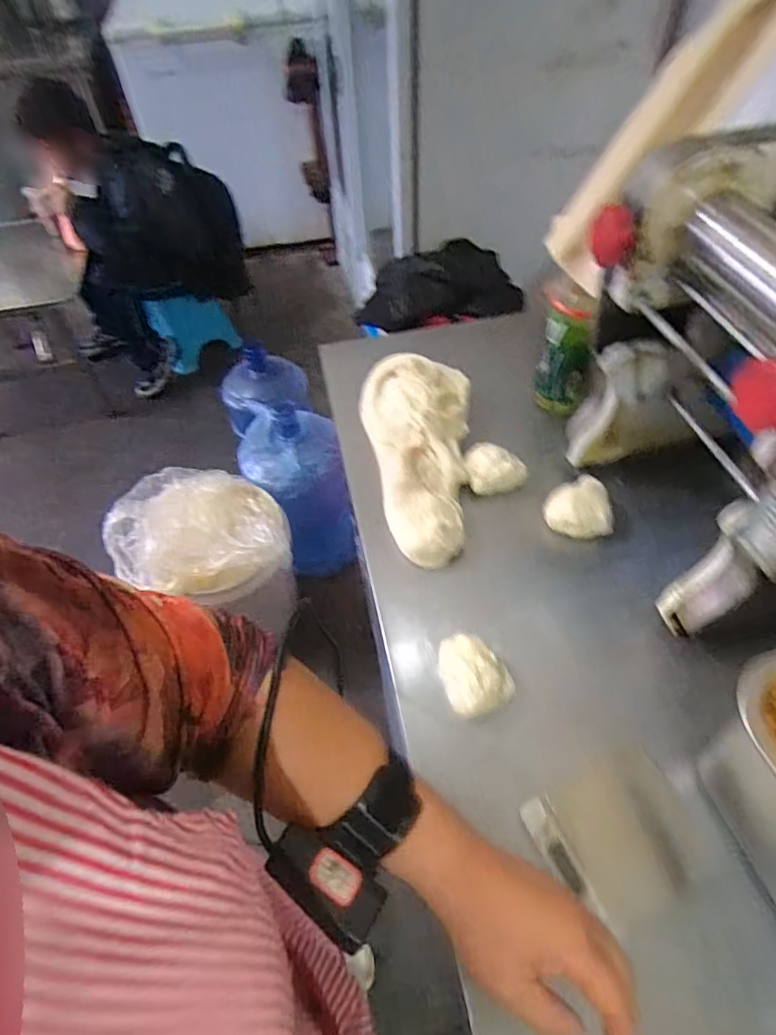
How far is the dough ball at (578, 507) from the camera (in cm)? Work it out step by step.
Opposite edges: (542, 508), (612, 508)
Actual size: about 8.3 cm
Size in the image = 612 - 542 = 70 px
Focal length: about 560 px
Distance = focal length * actual size / size in the image = 560 * 8.3 / 70 = 66.4 cm
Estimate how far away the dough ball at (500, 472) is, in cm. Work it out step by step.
Opposite edges: (464, 470), (528, 470)
Actual size: about 7.9 cm
Size in the image = 528 - 464 = 64 px
Distance = focal length * actual size / size in the image = 560 * 7.9 / 64 = 69.1 cm
